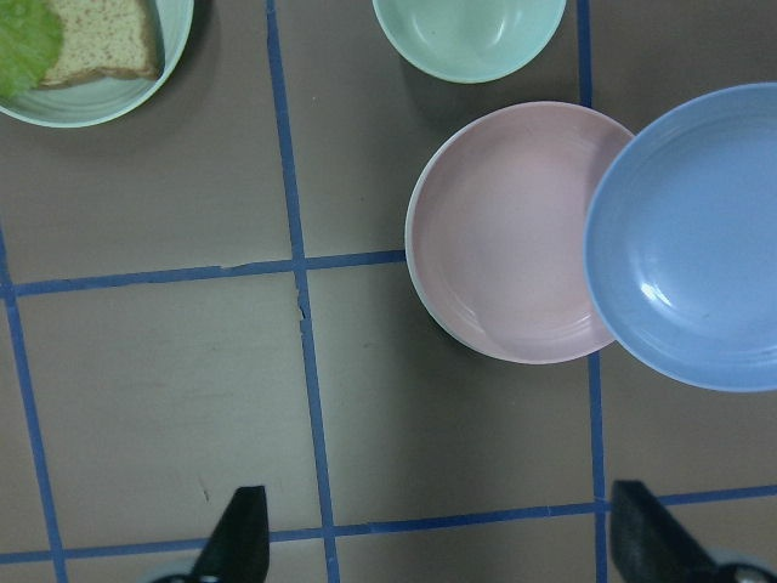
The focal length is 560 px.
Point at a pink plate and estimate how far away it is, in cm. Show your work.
Location: (494, 225)
Edges: (501, 358), (526, 103)
Size in pixels = √((526 − 501)² + (358 − 103)²) = 256 px
True size ≈ 20.0 cm
Distance from the camera = focal length × true size / size in pixels = 560 × 20.0 / 256 = 43.8 cm
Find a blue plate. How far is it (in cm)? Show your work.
Location: (681, 252)
Edges: (680, 106), (680, 380)
Size in pixels = 380 − 106 = 274 px
True size ≈ 19.1 cm
Distance from the camera = focal length × true size / size in pixels = 560 × 19.1 / 274 = 39.0 cm
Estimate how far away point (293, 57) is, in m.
0.45
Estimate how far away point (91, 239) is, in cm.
46.2
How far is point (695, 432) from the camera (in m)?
0.50
